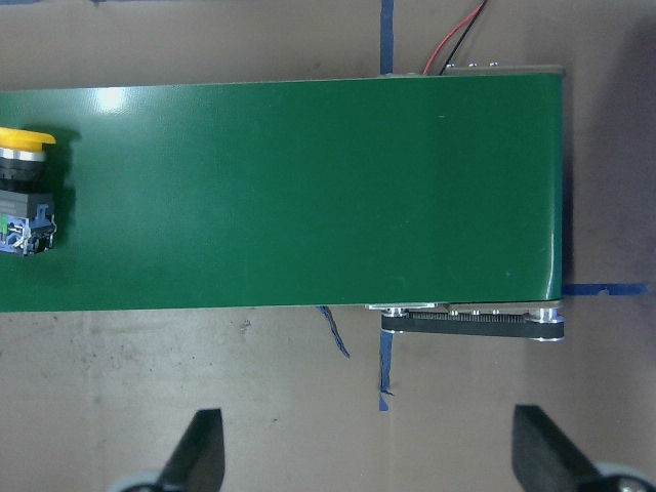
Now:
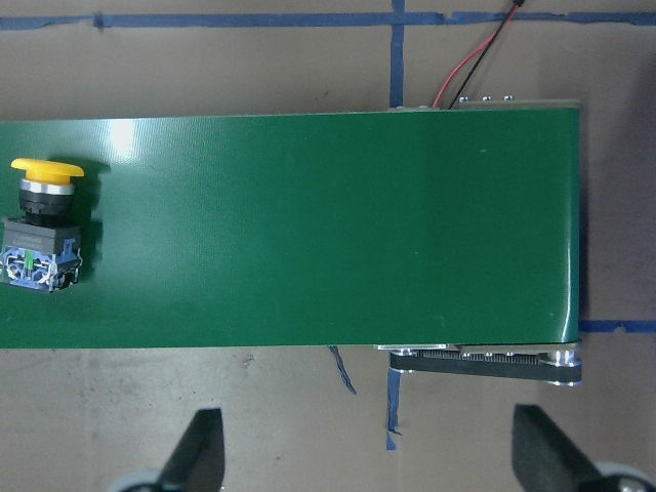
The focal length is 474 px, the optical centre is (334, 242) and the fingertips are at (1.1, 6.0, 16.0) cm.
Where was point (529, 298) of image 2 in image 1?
[514, 259]
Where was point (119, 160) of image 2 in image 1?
[93, 128]
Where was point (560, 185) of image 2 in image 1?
[544, 147]
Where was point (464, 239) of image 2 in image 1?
[451, 202]
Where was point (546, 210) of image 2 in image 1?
[531, 173]
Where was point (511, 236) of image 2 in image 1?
[497, 199]
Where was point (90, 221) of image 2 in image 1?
[63, 189]
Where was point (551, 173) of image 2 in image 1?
[536, 136]
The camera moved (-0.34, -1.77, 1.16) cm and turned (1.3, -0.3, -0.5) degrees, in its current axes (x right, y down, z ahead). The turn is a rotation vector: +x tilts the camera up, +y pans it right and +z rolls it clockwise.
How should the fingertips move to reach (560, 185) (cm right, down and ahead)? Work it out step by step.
In image 1: (544, 147)
Lens distortion: small
Corrected for the turn = (544, 147) rotated by (-1.3, 0.3, 0.5) degrees = (547, 160)
Shift in y = 160 − 185 = -25 px
Pixels from centre = 160 − 242 = -82 px
Depth = (focal length × move down − pixels from centre × move ahead) / shift = (474 × (-1.77) − (-82) × 1.16) / (-25) = (-838.98 − (-95.12)) / (-25) = -743.86 / (-25) = 29.8 cm
Right of the camera = (x − centre x) × depth / focal length = (560 − 334) × 29.8 / 474 = 14.2 cm
Down from the camera = (y − centre y) × depth / focal length = (185 − 242) × 29.8 / 474 = -3.6 cm
From the fingertips = (right, down, depth) − fingertips = (14.2, -3.6, 29.8) − (1.1, 6.0, 16.0) = (13.1, -9.6, 13.8) cm
Between the fingers? no
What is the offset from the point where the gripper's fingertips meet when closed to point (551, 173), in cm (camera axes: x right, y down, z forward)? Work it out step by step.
In image 1: (536, 136)
Lens distortion: small
Corrected for the turn = (536, 136) rotated by (-1.3, 0.3, 0.5) degrees = (539, 149)
Shift in y = 149 − 173 = -24 px
Pixels from centre = 149 − 242 = -93 px
Depth = (focal length × move down − pixels from centre × move ahead) / shift = (474 × (-1.77) − (-93) × 1.16) / (-24) = (-838.98 − (-107.88)) / (-24) = -731.1 / (-24) = 30.5 cm
Right of the camera = (x − centre x) × depth / focal length = (551 − 334) × 30.5 / 474 = 14.0 cm
Down from the camera = (y − centre y) × depth / focal length = (173 − 242) × 30.5 / 474 = -4.4 cm
From the fingertips = (right, down, depth) − fingertips = (14.0, -4.4, 30.5) − (1.1, 6.0, 16.0) = (12.9, -10.4, 14.5) cm
Between the fingers? no
